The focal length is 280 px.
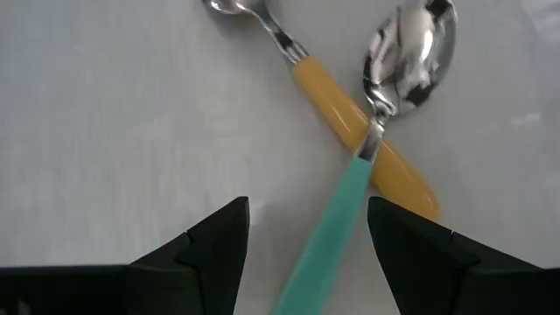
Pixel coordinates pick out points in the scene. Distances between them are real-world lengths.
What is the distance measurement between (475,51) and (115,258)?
23.6cm

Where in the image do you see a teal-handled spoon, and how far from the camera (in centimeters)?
[398,96], 13.9 centimeters

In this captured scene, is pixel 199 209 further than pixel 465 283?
Yes

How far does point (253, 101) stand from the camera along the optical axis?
167 mm

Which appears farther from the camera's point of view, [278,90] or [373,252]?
[278,90]

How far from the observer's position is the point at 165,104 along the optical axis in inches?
6.73

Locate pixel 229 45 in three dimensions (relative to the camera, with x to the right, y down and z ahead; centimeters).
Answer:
(-3.3, -7.2, 17.7)

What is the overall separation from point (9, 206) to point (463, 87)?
0.271m

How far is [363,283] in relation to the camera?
141 millimetres

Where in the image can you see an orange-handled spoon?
[350, 114]

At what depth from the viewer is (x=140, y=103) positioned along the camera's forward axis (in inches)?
6.77

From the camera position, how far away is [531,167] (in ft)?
0.485

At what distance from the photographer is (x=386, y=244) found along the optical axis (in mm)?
90

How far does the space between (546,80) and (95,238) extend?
267 millimetres

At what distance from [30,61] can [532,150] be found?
1.010 feet

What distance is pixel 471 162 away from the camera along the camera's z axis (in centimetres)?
15.1

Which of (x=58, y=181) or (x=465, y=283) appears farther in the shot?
(x=58, y=181)

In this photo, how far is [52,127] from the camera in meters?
0.172

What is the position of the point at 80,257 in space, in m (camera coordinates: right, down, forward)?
(-0.110, 0.054, 0.153)
